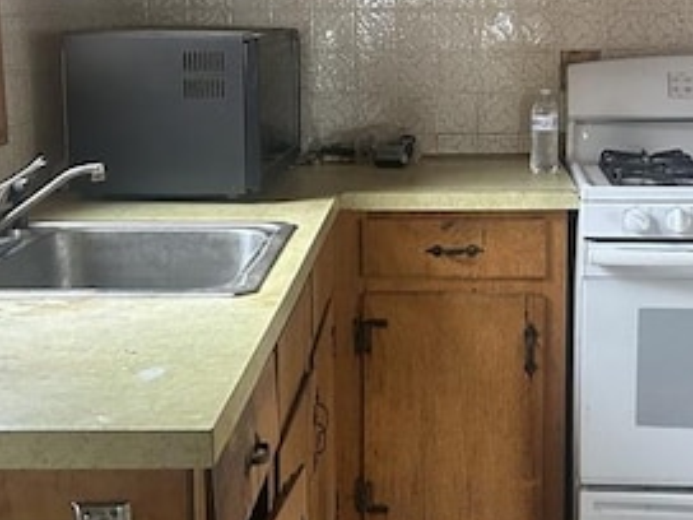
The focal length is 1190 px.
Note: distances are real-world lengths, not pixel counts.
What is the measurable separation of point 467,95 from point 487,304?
27.1 inches

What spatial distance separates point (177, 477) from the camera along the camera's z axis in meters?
1.22

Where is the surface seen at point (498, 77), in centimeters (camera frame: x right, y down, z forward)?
(40, -48, 309)

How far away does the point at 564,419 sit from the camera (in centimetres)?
272

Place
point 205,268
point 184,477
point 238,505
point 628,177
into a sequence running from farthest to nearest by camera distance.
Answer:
point 628,177 → point 205,268 → point 238,505 → point 184,477

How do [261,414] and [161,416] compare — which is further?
[261,414]

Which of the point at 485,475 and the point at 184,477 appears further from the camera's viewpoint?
the point at 485,475

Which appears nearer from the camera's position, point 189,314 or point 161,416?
point 161,416

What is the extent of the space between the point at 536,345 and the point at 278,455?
1.04m

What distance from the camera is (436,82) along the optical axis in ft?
10.2

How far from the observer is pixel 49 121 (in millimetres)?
2590

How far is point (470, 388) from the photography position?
2709mm

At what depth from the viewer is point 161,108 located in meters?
2.46

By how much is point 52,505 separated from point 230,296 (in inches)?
20.4

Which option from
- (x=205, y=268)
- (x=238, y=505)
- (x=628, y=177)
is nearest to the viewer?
(x=238, y=505)

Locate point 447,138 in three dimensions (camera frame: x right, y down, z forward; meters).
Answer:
(0.27, -0.32, 3.13)

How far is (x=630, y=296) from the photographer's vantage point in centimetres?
256

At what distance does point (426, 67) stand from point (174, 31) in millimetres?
853

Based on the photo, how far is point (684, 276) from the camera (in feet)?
8.27

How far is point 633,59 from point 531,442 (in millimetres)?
1010

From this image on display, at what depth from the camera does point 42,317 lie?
1643 millimetres

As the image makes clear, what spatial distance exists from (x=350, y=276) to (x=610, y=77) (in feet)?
2.88

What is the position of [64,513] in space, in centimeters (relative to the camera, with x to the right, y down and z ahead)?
(-28, 25, 124)
